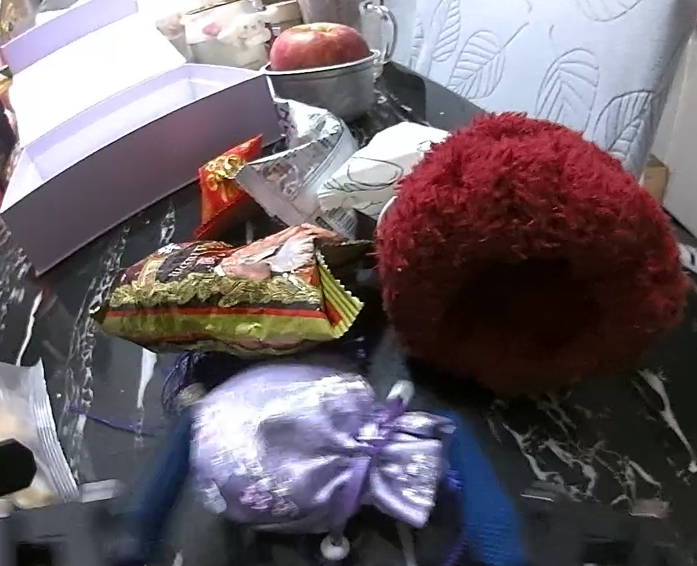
**Next: the spot at pixel column 389, row 299 or the spot at pixel column 587, row 120, which is closer to the camera?
(a) the spot at pixel column 587, row 120
(b) the spot at pixel column 389, row 299**
(b)

**Which of the spot at pixel column 492, row 110 or the spot at pixel column 285, row 285 is the shorter distance from the camera?
(a) the spot at pixel column 285, row 285
(b) the spot at pixel column 492, row 110**
(a)

**Say the depth of the spot at pixel column 206, row 321.
(a) 52 mm
(b) 217 mm
(c) 106 mm
(d) 445 mm**
(c)

